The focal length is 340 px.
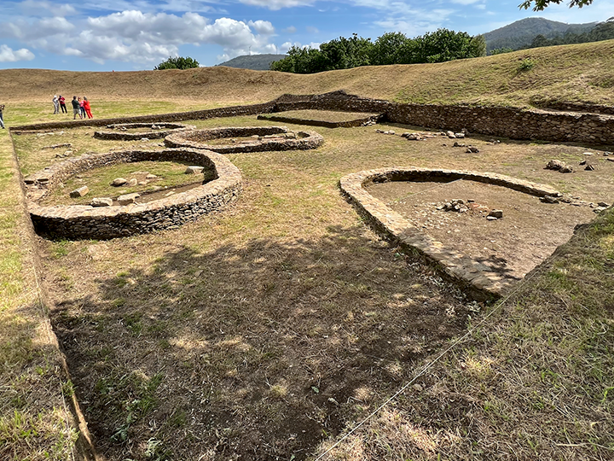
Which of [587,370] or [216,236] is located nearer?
[587,370]

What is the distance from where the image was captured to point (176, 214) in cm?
741

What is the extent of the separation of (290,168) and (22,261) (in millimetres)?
8508

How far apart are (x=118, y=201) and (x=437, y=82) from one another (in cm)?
2222

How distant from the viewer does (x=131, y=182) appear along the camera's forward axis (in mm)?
9903

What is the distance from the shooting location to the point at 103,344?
4.16 m

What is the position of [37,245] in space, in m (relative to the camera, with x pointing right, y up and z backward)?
(-5.21, -0.29, -6.29)

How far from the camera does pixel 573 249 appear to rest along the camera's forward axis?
4.71m

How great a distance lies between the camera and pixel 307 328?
449 cm

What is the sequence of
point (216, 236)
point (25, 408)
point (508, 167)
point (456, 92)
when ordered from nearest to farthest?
point (25, 408) → point (216, 236) → point (508, 167) → point (456, 92)

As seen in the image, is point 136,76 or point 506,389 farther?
point 136,76

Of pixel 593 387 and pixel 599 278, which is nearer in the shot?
pixel 593 387

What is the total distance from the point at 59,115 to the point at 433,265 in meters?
29.1

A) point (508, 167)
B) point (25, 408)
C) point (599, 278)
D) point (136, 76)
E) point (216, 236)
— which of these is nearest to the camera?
point (25, 408)

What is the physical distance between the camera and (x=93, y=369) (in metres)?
3.79

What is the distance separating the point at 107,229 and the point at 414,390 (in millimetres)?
6556

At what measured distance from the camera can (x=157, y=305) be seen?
486 cm

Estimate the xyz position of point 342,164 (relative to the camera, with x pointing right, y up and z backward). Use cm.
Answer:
(126, 242, -1260)

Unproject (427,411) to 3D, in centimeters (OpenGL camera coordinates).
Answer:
(89, -136, -261)

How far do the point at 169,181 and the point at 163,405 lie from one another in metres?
8.17

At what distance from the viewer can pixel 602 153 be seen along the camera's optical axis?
1331 centimetres

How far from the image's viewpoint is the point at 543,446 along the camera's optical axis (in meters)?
2.28

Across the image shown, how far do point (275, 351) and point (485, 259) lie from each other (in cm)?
407
